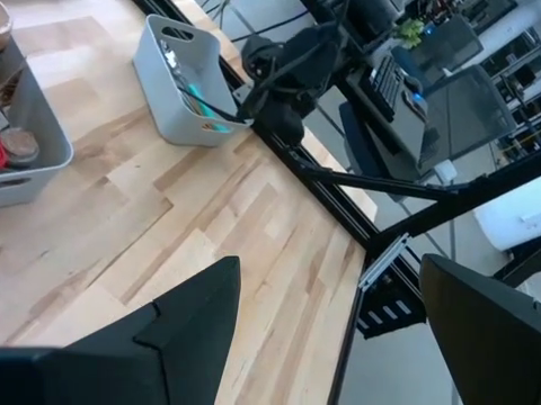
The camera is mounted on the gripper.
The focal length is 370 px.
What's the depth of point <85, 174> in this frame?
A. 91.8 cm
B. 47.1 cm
B.
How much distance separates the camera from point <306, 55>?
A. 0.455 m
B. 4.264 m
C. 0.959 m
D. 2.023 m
A.
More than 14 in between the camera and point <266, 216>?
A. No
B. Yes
B.
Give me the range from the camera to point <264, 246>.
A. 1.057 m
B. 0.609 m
B.
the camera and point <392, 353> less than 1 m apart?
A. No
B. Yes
A.
